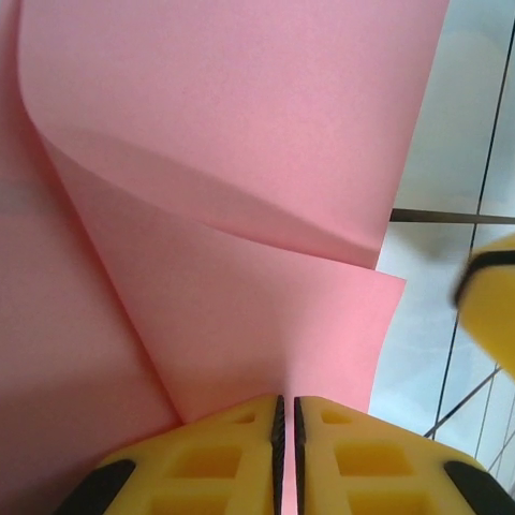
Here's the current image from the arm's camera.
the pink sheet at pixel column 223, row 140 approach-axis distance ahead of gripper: 0.6 centimeters.
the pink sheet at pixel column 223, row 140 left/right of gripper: Left.
